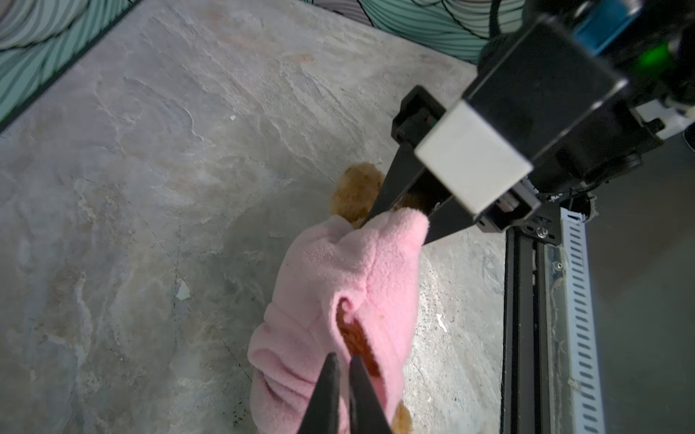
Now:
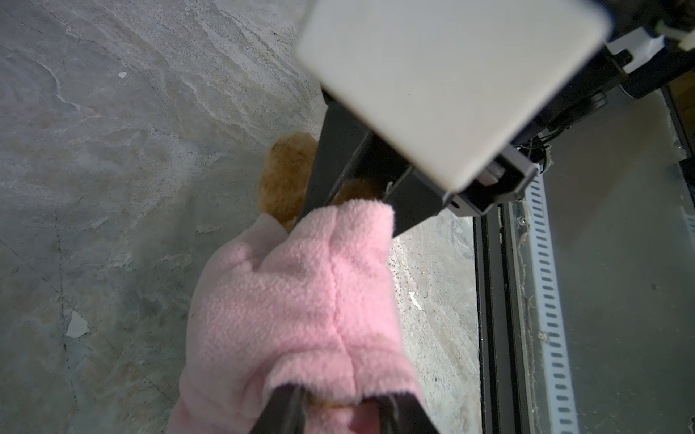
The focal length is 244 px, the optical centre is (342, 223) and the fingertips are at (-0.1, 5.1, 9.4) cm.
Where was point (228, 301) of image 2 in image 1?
[312, 256]
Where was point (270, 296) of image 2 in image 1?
[335, 256]
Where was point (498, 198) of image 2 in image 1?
[513, 221]
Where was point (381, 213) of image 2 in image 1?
[420, 219]
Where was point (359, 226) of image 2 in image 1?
[402, 224]
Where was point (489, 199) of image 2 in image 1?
[507, 222]
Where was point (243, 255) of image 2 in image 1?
[326, 232]
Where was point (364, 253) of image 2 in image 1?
[402, 242]
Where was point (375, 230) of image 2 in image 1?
[413, 229]
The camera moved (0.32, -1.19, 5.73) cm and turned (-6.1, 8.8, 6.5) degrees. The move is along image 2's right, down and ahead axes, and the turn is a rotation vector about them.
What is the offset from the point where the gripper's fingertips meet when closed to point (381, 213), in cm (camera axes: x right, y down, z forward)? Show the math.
Match in image 1: (420, 219)
Lens distortion: small, but non-square pixels can throw off triangulation
Depth ≈ 9.6 cm
Right of the camera = (x - centre x) × depth / focal length = (381 - 342) × 9.6 / 244 = 1.5 cm
Down from the camera = (y - centre y) × depth / focal length = (213 - 223) × 9.6 / 244 = -0.4 cm
Offset = (right, down, depth) - fingertips = (1.5, -0.4, 9.6) - (-0.1, 5.1, 9.4) = (1.6, -5.5, 0.2) cm
Between the fingers? no
